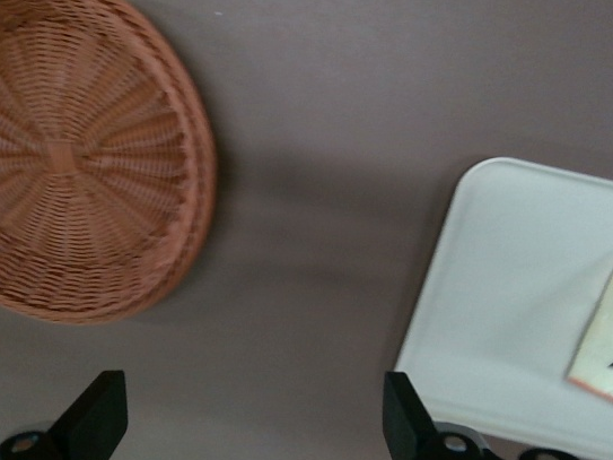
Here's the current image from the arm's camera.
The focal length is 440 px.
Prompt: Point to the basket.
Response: (62, 141)

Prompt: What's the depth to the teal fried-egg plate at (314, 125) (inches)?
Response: There isn't a teal fried-egg plate in this view.

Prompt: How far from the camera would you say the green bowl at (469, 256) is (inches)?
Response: I can't see the green bowl here.

